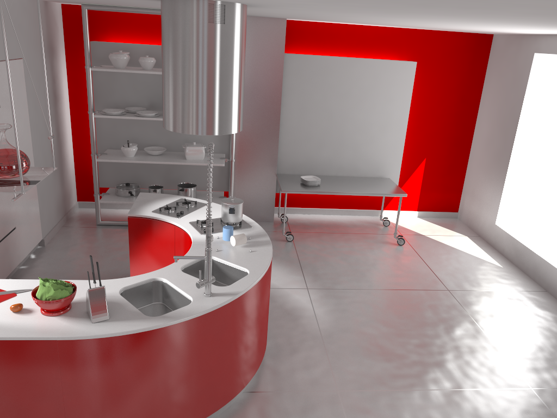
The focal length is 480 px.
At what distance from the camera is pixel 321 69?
6.04m

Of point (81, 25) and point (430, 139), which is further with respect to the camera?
point (430, 139)

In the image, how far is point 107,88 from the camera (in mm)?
5884

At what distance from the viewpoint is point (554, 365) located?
3955 mm

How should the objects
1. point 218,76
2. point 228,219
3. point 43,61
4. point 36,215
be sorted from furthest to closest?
point 36,215 → point 228,219 → point 218,76 → point 43,61

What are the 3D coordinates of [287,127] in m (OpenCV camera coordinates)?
(0.12, -1.05, 6.25)

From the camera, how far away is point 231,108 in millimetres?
3709

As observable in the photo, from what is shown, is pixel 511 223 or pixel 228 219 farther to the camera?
pixel 511 223

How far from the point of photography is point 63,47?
19.4 ft

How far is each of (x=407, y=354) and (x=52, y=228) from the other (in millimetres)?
4222

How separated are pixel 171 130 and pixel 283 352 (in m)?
1.97

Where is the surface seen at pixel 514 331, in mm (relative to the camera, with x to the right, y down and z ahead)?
(2149, 1118, 4397)

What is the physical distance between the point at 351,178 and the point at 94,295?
14.3ft

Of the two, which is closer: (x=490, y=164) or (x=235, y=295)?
(x=235, y=295)

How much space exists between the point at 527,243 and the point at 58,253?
17.6ft

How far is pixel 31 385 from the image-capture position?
100 inches

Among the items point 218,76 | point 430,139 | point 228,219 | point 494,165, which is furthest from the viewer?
point 430,139

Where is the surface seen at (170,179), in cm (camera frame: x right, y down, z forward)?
(-142, -39, 634)

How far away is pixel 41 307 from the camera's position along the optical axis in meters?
2.61

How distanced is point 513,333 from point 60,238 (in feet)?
16.2

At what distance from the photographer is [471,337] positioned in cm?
426

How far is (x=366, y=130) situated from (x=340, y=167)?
60cm

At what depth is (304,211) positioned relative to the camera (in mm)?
6969
